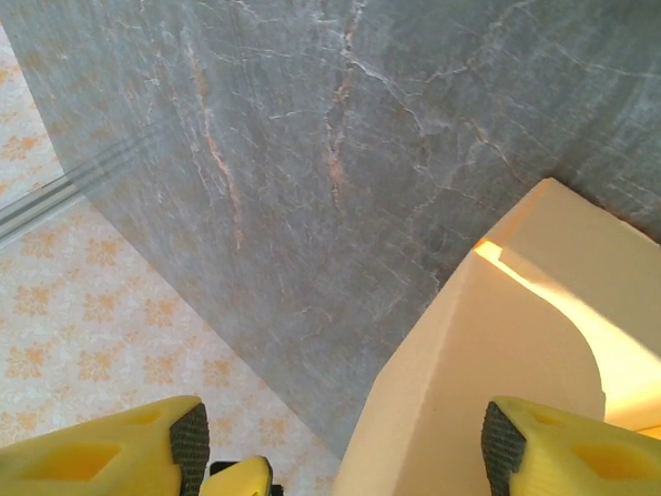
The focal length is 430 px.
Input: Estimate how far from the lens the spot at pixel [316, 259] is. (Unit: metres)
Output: 0.294 m
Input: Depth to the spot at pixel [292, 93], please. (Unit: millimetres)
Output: 202 mm
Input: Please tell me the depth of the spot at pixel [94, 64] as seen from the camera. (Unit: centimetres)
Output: 33.5 cm
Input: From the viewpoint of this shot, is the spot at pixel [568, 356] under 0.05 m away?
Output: no
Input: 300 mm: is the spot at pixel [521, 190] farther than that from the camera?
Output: no
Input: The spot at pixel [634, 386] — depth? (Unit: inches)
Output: 6.1 in
